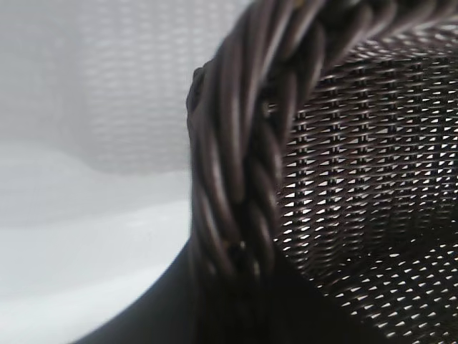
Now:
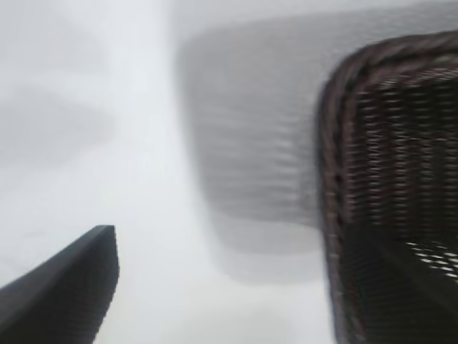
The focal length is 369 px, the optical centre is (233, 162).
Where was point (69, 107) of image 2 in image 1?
out of view
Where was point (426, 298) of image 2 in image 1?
on the gripper
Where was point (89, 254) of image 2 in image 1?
on the gripper
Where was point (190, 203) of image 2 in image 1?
out of view
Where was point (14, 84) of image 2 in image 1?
out of view
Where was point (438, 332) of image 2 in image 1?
on the gripper
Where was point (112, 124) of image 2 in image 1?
out of view
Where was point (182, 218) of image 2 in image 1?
out of view
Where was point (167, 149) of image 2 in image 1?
out of view
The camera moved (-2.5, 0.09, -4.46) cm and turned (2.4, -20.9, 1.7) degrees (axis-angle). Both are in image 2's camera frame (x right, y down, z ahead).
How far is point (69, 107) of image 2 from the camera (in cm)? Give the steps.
Match in image 1: out of view, so can't triangulate
Estimated depth ≈ 28.0 cm
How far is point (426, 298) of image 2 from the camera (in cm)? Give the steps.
Match in image 1: it moves with the camera, so can't triangulate
Estimated depth ≈ 8.0 cm
